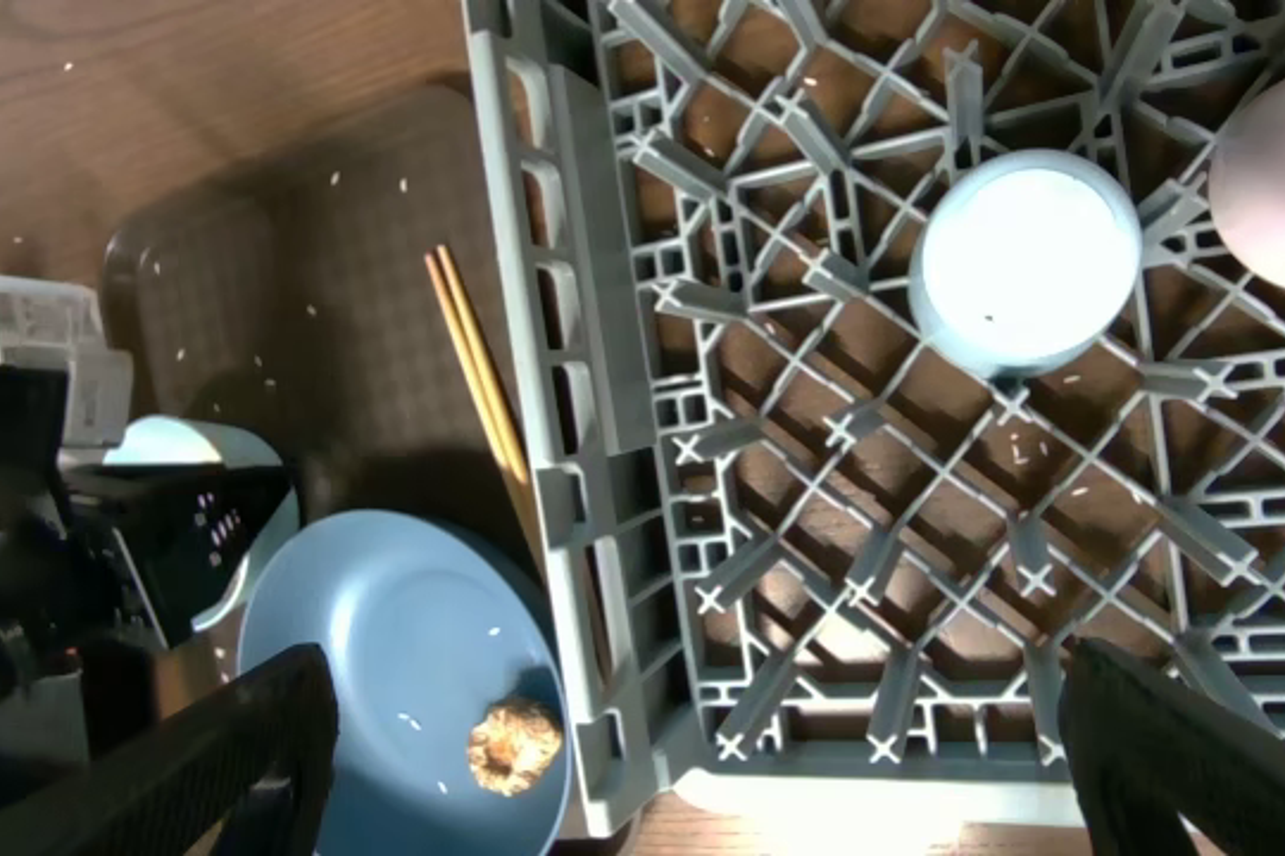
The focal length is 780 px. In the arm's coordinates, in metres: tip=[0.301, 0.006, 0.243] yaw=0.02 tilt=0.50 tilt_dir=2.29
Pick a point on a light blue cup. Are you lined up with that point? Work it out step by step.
Light blue cup: at (1026, 257)
Going straight down, the gripper lands at: (900, 475)
Offset right in the image ≈ 0.043 m
Offset up in the image ≈ 0.073 m
Image right, in the arm's axes = (cos(yaw), sin(yaw)) = (cos(0.02), sin(0.02)) = (1.000, 0.020)
Image up, in the arm's axes = (-sin(yaw), cos(yaw)) = (-0.020, 1.000)
Move = offset right · image right + offset up · image up = 0.043 · (1.000, 0.020) + 0.073 · (-0.020, 1.000) = (0.042, 0.074) m
Target = tip + move = (0.301, 0.006) + (0.042, 0.074) = (0.343, 0.080) m
Length of the move = √(0.042² + 0.074²) = 0.085 m
Lined up (within 0.02 m)? 0.085 ≥ 0.02, so no
